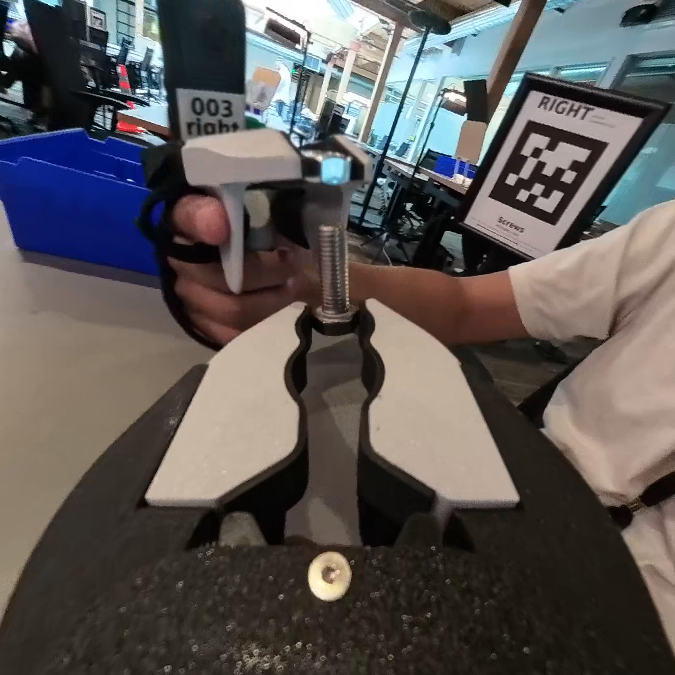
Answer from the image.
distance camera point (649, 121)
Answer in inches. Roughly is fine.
22

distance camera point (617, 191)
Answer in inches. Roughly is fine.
149

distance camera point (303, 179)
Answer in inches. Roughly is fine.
4

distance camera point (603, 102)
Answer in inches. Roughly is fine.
23

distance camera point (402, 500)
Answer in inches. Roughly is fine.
3

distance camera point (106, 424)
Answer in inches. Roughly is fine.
10

